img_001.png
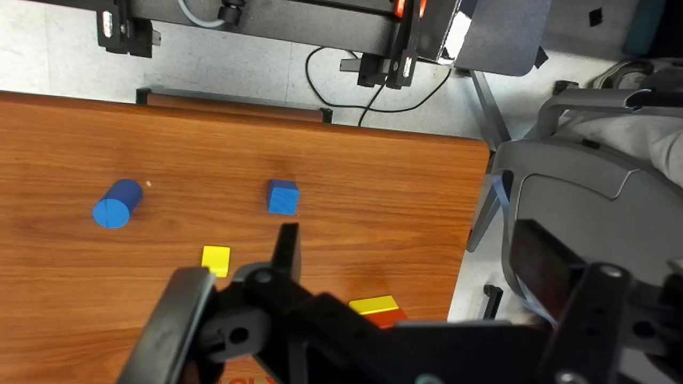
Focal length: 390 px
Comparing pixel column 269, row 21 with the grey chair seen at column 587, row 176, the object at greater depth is the grey chair seen at column 587, row 176.
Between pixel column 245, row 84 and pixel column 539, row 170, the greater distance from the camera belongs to pixel column 245, row 84.
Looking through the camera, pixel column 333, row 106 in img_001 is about 124cm away.
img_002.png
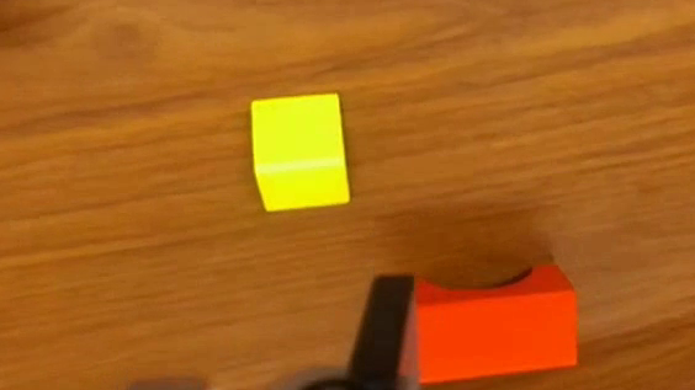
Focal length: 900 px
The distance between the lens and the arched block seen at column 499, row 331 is 31cm.
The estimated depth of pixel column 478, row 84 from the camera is 32cm.
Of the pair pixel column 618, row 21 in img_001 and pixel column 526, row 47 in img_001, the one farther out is pixel column 618, row 21 in img_001.
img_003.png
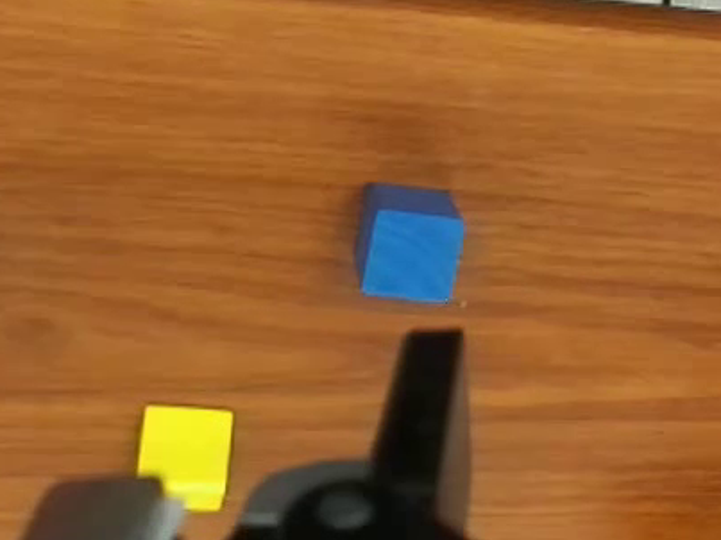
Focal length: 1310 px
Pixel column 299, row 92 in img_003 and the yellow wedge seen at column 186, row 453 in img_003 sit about 13cm from each other.
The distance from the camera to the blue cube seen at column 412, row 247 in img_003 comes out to 43cm.
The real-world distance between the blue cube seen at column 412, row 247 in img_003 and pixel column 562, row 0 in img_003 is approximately 10cm.
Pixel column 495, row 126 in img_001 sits 123cm from the camera.
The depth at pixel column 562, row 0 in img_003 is 45cm.
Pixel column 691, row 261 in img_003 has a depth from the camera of 47cm.
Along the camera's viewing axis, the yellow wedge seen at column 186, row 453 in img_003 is 48cm out.
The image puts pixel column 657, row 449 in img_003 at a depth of 50cm.
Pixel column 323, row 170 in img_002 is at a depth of 31cm.
